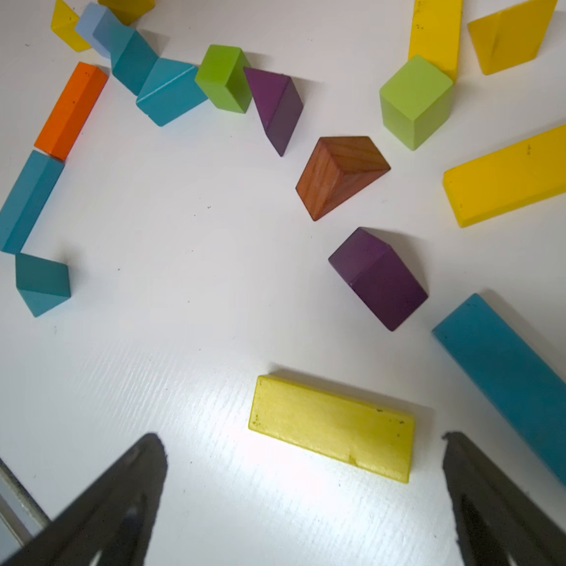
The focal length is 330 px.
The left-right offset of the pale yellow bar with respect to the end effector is 18 millimetres right.
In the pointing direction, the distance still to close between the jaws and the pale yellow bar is 59 millimetres.
